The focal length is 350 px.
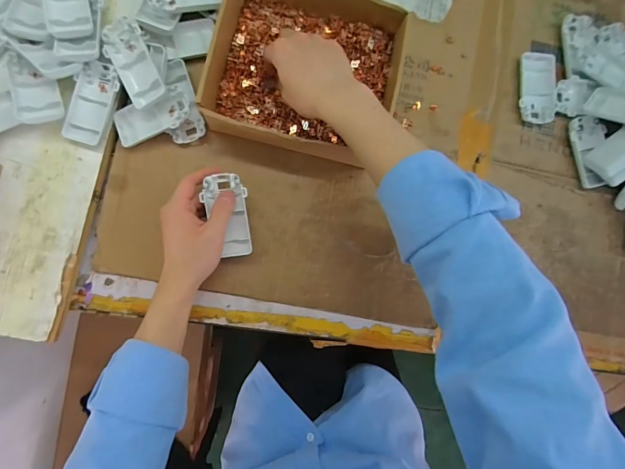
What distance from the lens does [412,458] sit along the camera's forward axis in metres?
0.493

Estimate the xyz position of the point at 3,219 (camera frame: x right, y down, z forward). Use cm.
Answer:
(-35.2, -1.8, 39.8)

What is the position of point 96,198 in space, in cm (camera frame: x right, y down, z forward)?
(-25.8, -4.3, 41.6)

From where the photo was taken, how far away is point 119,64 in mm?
400

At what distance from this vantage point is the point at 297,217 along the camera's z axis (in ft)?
1.442

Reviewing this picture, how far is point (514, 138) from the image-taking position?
1.508ft

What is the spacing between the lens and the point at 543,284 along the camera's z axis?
0.854 feet

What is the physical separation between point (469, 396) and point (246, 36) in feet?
1.459

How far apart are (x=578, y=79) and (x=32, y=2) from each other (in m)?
0.678

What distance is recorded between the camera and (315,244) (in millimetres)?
437

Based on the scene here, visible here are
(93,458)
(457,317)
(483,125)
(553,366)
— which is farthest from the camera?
(483,125)

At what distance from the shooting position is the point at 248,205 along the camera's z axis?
1.452ft

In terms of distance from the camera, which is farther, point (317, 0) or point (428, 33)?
point (428, 33)

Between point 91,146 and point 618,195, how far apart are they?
0.660 metres

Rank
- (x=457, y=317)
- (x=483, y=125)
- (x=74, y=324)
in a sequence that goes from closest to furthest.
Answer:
1. (x=457, y=317)
2. (x=483, y=125)
3. (x=74, y=324)

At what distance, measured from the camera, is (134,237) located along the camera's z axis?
43.2cm

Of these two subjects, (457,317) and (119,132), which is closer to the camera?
(457,317)

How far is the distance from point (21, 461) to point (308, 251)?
69.5cm

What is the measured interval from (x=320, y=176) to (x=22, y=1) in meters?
0.396

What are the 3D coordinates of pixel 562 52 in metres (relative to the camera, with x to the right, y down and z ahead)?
(0.332, -0.241, 0.464)

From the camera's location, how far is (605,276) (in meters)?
0.468

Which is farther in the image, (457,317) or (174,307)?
(174,307)

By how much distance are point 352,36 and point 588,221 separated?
393 mm
